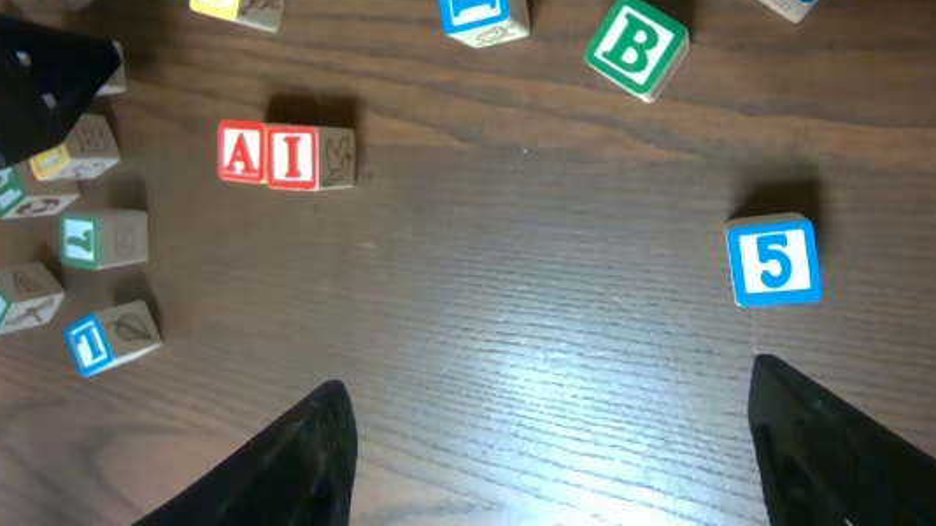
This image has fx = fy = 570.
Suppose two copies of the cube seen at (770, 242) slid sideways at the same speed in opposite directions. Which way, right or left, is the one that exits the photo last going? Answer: left
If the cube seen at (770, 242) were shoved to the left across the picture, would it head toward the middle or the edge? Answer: the middle
